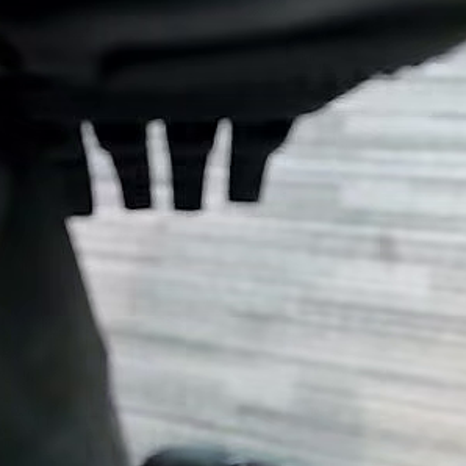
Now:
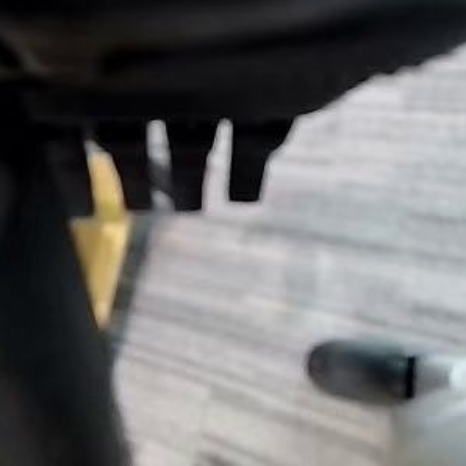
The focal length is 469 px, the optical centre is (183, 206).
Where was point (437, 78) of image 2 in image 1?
hidden
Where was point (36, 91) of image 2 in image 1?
on the gripper
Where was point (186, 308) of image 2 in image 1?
hidden
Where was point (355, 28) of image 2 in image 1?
on the gripper
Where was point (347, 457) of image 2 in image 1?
out of view
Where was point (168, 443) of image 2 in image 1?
out of view
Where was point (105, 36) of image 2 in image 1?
on the gripper
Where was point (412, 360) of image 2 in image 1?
out of view
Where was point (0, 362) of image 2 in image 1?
on the gripper
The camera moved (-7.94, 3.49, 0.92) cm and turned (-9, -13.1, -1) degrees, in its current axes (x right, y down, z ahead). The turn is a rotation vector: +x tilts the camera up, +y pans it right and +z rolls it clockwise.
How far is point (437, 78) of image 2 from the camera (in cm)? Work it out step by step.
Match in image 1: hidden, so can't triangulate
Estimated depth ≈ 58.1 cm
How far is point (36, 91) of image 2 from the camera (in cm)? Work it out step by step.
Match in image 1: it moves with the camera, so can't triangulate
Estimated depth ≈ 6.6 cm
